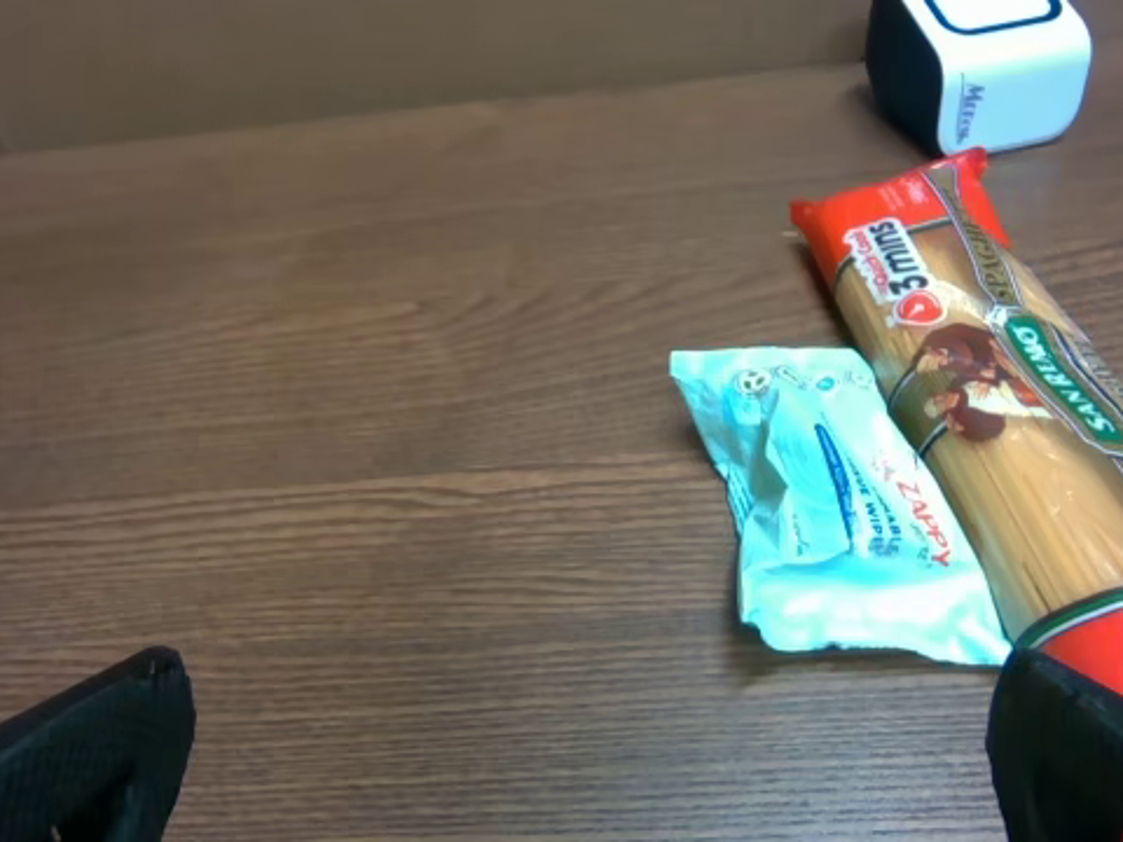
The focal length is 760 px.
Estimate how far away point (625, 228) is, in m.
0.428
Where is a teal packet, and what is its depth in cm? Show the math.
Location: (862, 576)
Edges: (739, 535), (935, 480)
Apparent size = √((935 - 739)² + (535 - 480)²) = 204 px
Actual size ≈ 6.8 cm
Distance = focal length × actual size / apparent size = 760 × 6.8 / 204 = 25.3 cm
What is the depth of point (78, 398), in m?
0.367
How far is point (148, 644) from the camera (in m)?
0.266
